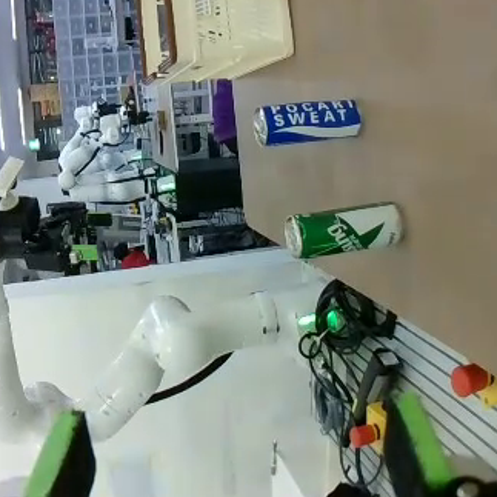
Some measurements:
> I'm about to grab the can at (313, 119). How wide is it?
Close to 5.0 centimetres.
> ok so the can at (313, 119) and the basket, which one is further away from the camera in this shot
The basket lies farther out.
